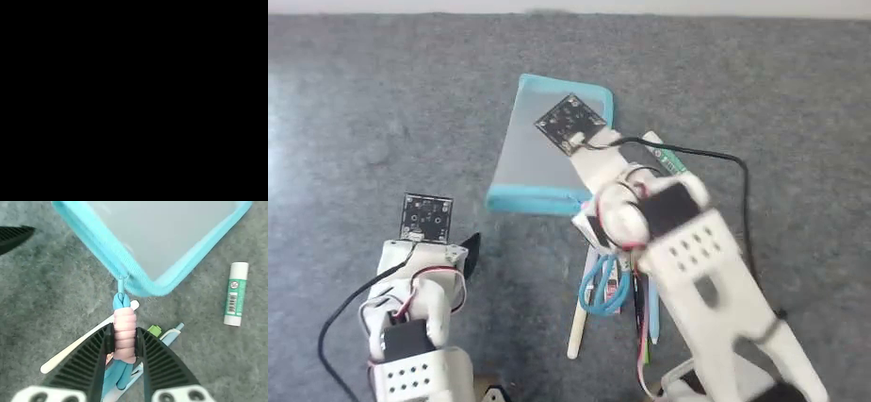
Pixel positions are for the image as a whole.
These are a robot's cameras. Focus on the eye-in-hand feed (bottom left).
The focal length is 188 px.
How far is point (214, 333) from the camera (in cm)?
25.5
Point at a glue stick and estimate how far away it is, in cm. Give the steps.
Position in the image: (235, 293)
Endpoints: (231, 325), (240, 261)
Span in pixels = sqrt((240 - 231)**2 + (325 - 261)**2) = 65 px
Actual span ~ 8.2 cm
Distance = focal length * actual span / span in pixels = 188 * 8.2 / 65 = 23.7 cm
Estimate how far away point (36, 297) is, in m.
0.229
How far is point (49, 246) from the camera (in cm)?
23.0
